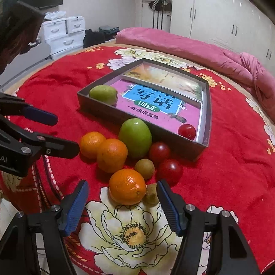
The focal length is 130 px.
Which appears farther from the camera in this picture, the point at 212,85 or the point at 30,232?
the point at 212,85

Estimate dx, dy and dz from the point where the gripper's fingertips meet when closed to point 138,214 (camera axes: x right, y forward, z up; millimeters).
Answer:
(15, 1, -38)

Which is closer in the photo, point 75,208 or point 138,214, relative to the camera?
point 75,208

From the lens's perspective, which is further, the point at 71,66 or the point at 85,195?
the point at 71,66

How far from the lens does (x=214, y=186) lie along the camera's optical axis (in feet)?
0.486

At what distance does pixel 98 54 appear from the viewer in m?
0.458

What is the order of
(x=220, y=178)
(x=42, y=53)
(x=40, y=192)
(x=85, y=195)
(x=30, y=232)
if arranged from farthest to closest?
(x=42, y=53) > (x=220, y=178) > (x=40, y=192) > (x=85, y=195) > (x=30, y=232)

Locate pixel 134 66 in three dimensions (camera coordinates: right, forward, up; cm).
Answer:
(-0.4, 35.4, 21.9)

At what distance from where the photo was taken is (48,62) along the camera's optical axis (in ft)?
2.965

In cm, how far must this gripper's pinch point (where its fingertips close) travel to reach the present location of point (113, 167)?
2.4

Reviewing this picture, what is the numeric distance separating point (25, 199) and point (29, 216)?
0.383 feet

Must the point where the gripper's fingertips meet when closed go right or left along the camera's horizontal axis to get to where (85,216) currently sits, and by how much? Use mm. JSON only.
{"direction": "left", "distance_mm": 44}

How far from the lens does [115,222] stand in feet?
0.386

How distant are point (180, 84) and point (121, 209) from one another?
32.5cm

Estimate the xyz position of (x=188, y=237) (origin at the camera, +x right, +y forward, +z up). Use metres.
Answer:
(0.029, 0.049, -0.051)

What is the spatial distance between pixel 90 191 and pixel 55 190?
0.048 m

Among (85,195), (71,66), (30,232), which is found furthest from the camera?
(71,66)

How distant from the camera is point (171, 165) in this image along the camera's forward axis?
15.4cm

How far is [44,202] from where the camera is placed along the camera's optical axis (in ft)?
0.396

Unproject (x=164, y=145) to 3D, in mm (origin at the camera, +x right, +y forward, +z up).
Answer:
(35, 172, -10)

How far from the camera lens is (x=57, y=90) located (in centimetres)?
26.7

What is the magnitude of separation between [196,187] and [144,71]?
33.4 centimetres

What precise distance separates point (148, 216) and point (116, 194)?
4.5cm

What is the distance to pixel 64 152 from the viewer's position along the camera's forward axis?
0.108 m

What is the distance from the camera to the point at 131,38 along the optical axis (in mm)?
662

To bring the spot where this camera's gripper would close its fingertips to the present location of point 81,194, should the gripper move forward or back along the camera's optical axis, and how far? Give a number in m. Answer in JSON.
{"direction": "back", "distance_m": 0.036}

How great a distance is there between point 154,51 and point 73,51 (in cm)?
109.5
